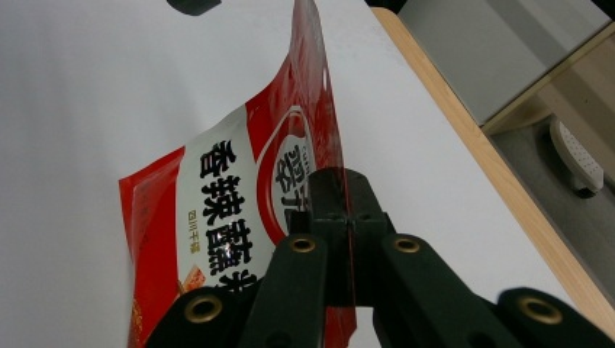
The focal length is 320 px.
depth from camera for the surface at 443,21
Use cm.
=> roughly 143 centimeters
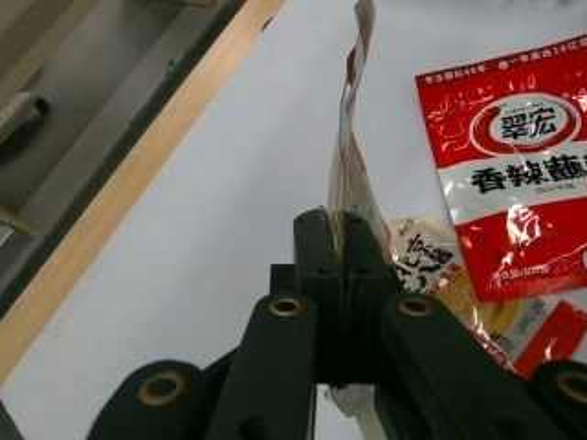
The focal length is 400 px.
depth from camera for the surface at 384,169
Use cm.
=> roughly 37 centimeters
